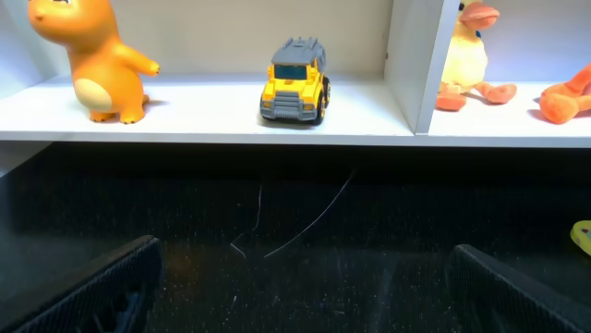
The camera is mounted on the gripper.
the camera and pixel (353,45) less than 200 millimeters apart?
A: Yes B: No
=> B: No
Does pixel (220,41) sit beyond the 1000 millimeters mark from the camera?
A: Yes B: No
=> B: No
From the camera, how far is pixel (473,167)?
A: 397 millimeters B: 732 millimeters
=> A: 397 millimeters
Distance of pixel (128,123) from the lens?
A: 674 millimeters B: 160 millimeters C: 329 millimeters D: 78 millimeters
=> C: 329 millimeters
